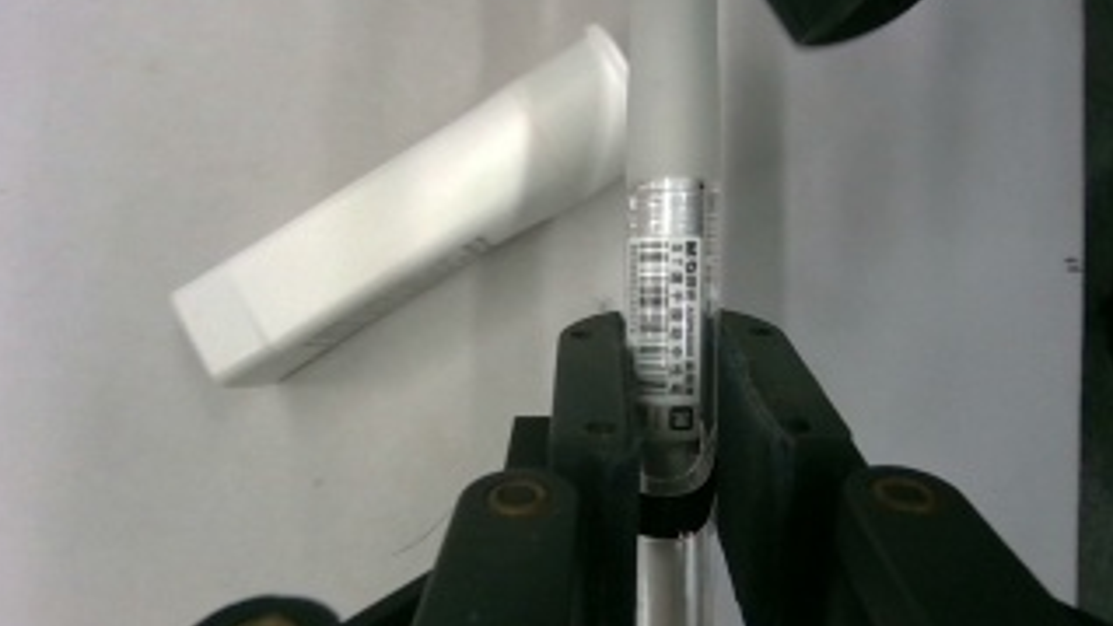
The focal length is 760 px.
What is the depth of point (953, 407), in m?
0.142
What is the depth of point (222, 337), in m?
0.130
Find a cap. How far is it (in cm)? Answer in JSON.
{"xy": [225, 330], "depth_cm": 13.0}
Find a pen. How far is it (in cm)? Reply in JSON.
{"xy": [673, 113], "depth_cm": 8.1}
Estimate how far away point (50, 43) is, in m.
0.158
